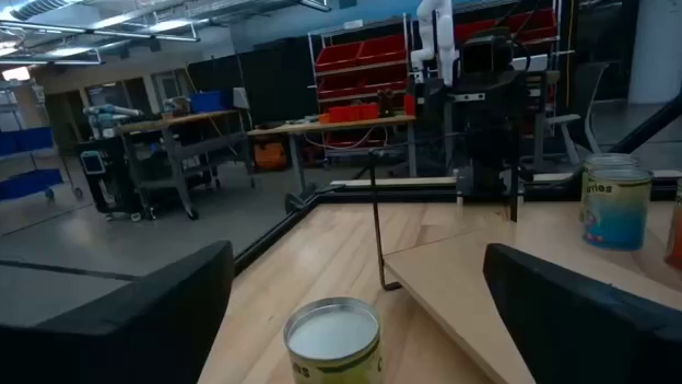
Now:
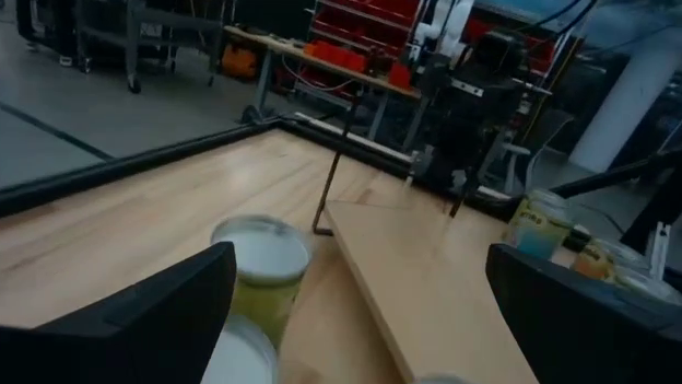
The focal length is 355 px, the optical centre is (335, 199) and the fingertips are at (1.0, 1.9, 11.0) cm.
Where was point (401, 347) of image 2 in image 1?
[508, 378]
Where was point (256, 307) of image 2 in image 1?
out of view
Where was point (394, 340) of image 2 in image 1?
[497, 375]
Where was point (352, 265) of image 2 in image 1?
[430, 310]
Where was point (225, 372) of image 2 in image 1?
out of view
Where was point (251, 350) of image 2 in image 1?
out of view
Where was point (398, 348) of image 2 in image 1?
[505, 382]
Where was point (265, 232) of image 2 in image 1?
[329, 313]
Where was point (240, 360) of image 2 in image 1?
out of view
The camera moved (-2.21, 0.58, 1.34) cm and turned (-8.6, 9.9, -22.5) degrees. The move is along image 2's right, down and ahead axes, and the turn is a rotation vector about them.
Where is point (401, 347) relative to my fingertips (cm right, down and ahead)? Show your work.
Same point in image 1: (508, 378)
Lens distortion: small
Corrected for the turn = (508, 378) rotated by (8.6, -9.9, 22.5) degrees = (369, 344)
Disparity in x = 369 − 401 = -32 px
Pixels from centre = 369 − 335 = 34 px
Depth = (focal length × move right − pixels from centre × move ahead) ÷ disparity = (355 × (-2.21) − 34 × 1.34) ÷ (-32) = (-784.55 − 45.56) ÷ (-32) = -830.11 ÷ (-32) = 25.9 cm
Right of the camera = (x − centre x) × depth ÷ focal length = (401 − 335) × 25.9 ÷ 355 = 4.8 cm
Down from the camera = (y − centre y) × depth ÷ focal length = (347 − 199) × 25.9 ÷ 355 = 10.8 cm
Offset = (right, down, depth) − fingertips = (4.8, 10.8, 25.9) − (1.0, 1.9, 11.0) = (3.8, 8.9, 14.9) cm
Would closing now pinch that exact spot? no
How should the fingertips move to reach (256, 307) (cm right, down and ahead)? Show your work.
Same point in image 1: out of view, so can't triangulate
Depth by eye ≈ 21.1 cm
Right of the camera = (x − centre x) × depth ÷ focal length = (256 − 335) × 21.1 ÷ 355 = -4.7 cm
Down from the camera = (y − centre y) × depth ÷ focal length = (307 − 199) × 21.1 ÷ 355 = 6.4 cm
Offset = (right, down, depth) − fingertips = (-4.7, 6.4, 21.1) − (1.0, 1.9, 11.0) = (-5.7, 4.5, 10.1) cm
Would closing now pinch that exact spot? no
